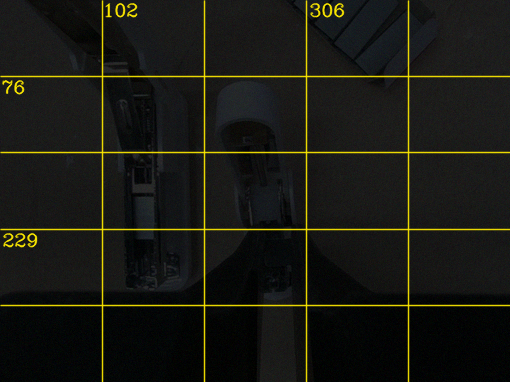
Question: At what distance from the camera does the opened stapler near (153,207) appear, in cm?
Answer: The depth of the opened stapler near (153,207) is 16.2 centimeters.

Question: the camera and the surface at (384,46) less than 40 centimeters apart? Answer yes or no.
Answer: yes

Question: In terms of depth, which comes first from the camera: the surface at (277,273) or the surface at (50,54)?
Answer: Out of the surface at (277,273) and the surface at (50,54), closest to the camera is the surface at (277,273).

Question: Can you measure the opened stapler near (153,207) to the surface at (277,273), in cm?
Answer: The estimated distance from the surface at (277,273) to the opened stapler near (153,207) is 6.4 centimeters.

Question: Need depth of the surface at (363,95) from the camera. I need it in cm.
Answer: From where the picture was taken, the surface at (363,95) is about 17.3 centimeters away.

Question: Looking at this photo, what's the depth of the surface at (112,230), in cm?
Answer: From the viewpoint of this photo, the surface at (112,230) is 19.3 centimeters away.

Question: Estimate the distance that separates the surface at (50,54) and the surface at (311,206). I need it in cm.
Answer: Measured in 3D, the distance from the surface at (50,54) to the surface at (311,206) is 15.9 centimeters.

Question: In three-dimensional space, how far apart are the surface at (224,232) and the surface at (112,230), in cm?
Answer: The surface at (224,232) and the surface at (112,230) are 6.2 centimeters apart.

